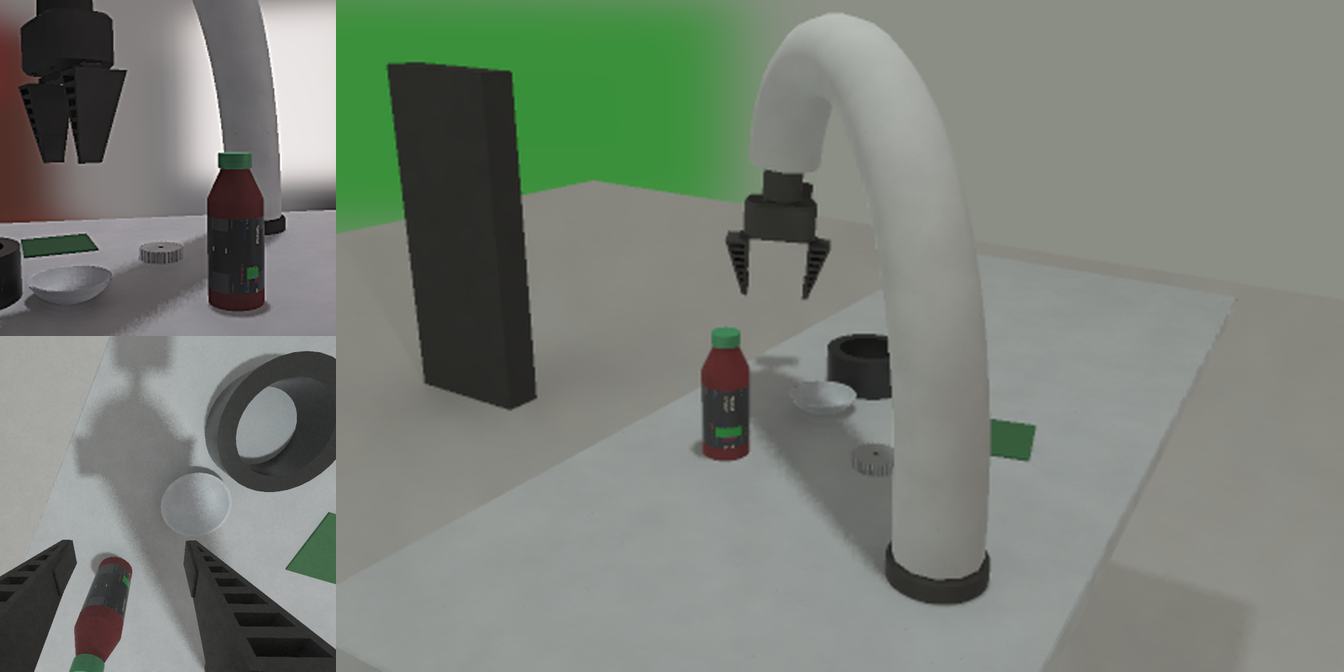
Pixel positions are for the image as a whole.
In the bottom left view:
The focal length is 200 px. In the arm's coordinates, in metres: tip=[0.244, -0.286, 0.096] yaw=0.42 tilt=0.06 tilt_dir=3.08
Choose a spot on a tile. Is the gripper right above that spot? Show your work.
Tile: at (334, 551)
Where the gripper would land: (144, 483)
Error right in the picture: about 0.245 m
Error up in the picture: about -0.086 m
Picture right, in the arm's axes = (cos(yaw), sin(yaw)) = (cos(0.42), sin(0.42)) = (0.913, 0.408)
Picture up, in the arm's axes = (-sin(yaw), cos(yaw)) = (-0.408, 0.913)
Move = error right * picture right + error up * picture up = 0.245 * (0.913, 0.408) + (-0.086) * (-0.408, 0.913) = (0.259, 0.021) m
Goal = tip + move = (0.244, -0.286) + (0.259, 0.021) = (0.503, -0.265) m
Distance to move = sqrt(0.259^2 + 0.021^2) = 0.260 m
Lined up (within 0.02 m)? 0.260 >= 0.02, so no
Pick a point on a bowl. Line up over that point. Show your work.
Bowl: at (196, 504)
Where the gripper would land: (144, 483)
Error right in the picture: about 0.063 m
Error up in the picture: about -0.025 m
Picture right, in the arm's axes = (cos(yaw), sin(yaw)) = (cos(0.42), sin(0.42)) = (0.913, 0.408)
Picture up, in the arm's axes = (-sin(yaw), cos(yaw)) = (-0.408, 0.913)
Move = error right * picture right + error up * picture up = 0.063 * (0.913, 0.408) + (-0.025) * (-0.408, 0.913) = (0.068, 0.003) m
Goal = tip + move = (0.244, -0.286) + (0.068, 0.003) = (0.312, -0.283) m
Distance to move = sqrt(0.068^2 + 0.003^2) = 0.068 m
Already lined up (within 0.02 m)? 0.068 >= 0.02, so no
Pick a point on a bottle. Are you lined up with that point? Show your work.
Bottle: at (102, 616)
Where the gripper would land: (144, 483)
Error right in the picture: about -0.037 m
Error up in the picture: about -0.113 m
Picture right, in the arm's axes = (cos(yaw), sin(yaw)) = (cos(0.42), sin(0.42)) = (0.913, 0.408)
Picture up, in the arm's axes = (-sin(yaw), cos(yaw)) = (-0.408, 0.913)
Move = error right * picture right + error up * picture up = -0.037 * (0.913, 0.408) + (-0.113) * (-0.408, 0.913) = (0.012, -0.118) m
Goal = tip + move = (0.244, -0.286) + (0.012, -0.118) = (0.256, -0.404) m
Distance to move = sqrt(0.012^2 + (-0.118)^2) = 0.119 m
Lined up (within 0.02 m)? 0.119 >= 0.02, so no
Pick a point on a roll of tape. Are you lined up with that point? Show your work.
Roll of tape: at (315, 426)
Where the gripper would land: (144, 483)
Error right in the picture: about 0.157 m
Error up in the picture: about 0.064 m
Picture right, in the arm's axes = (cos(yaw), sin(yaw)) = (cos(0.42), sin(0.42)) = (0.913, 0.408)
Picture up, in the arm's axes = (-sin(yaw), cos(yaw)) = (-0.408, 0.913)
Move = error right * picture right + error up * picture up = 0.157 * (0.913, 0.408) + 0.064 * (-0.408, 0.913) = (0.117, 0.122) m
Goal = tip + move = (0.244, -0.286) + (0.117, 0.122) = (0.361, -0.164) m
Distance to move = sqrt(0.117^2 + 0.122^2) = 0.169 m
Lined up (within 0.02 m)? 0.169 >= 0.02, so no
